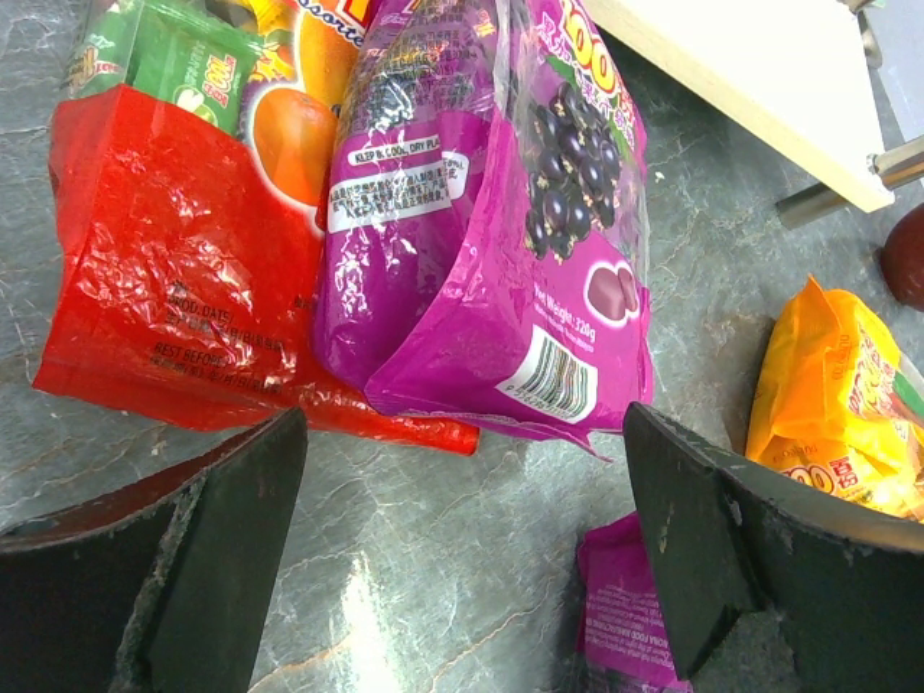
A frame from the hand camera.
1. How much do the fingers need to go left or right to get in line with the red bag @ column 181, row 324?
left 6.7cm
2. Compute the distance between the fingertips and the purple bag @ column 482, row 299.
about 3.3cm
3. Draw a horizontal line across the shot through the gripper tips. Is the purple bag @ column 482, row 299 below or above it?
above
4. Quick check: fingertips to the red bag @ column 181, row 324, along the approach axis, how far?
about 0.8cm
